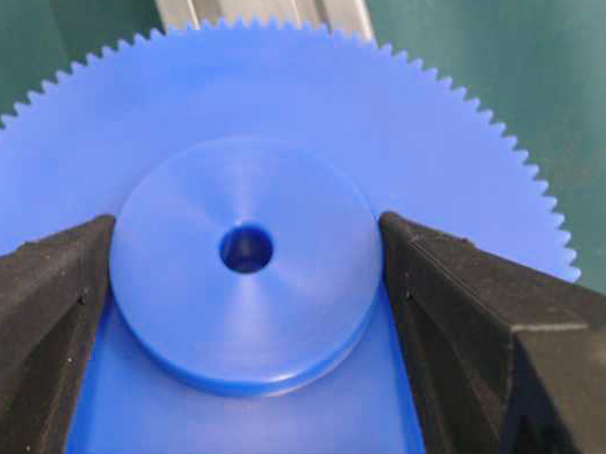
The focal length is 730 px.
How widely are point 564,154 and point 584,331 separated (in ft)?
0.501

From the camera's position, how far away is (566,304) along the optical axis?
98 millimetres

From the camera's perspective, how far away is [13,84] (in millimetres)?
242

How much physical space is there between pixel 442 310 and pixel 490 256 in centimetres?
1.2

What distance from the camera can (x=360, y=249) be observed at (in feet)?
0.508

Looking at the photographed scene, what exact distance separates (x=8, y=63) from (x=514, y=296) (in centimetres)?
20.0

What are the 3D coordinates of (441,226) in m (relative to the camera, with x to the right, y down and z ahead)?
(0.030, 0.000, 0.159)

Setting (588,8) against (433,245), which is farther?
(588,8)

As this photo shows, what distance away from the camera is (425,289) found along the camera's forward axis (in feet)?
0.420

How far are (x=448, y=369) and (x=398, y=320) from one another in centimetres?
2.4

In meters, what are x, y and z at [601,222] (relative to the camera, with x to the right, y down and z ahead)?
(0.095, -0.001, 0.238)

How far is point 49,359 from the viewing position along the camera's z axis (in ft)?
0.436

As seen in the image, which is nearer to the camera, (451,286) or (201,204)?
(451,286)

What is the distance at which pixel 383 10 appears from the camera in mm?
225

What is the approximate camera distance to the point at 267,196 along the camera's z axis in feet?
0.521

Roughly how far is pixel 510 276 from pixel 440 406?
3.2 centimetres

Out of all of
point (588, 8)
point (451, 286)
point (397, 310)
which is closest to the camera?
point (451, 286)

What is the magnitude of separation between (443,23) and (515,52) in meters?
0.024

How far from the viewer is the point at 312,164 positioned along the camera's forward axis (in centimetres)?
16.1

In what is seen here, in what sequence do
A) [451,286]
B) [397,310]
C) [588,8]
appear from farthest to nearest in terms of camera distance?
[588,8]
[397,310]
[451,286]

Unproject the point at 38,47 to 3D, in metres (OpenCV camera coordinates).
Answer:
(-0.088, -0.060, 0.237)

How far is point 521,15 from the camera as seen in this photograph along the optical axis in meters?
0.220

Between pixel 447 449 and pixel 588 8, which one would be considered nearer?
pixel 447 449
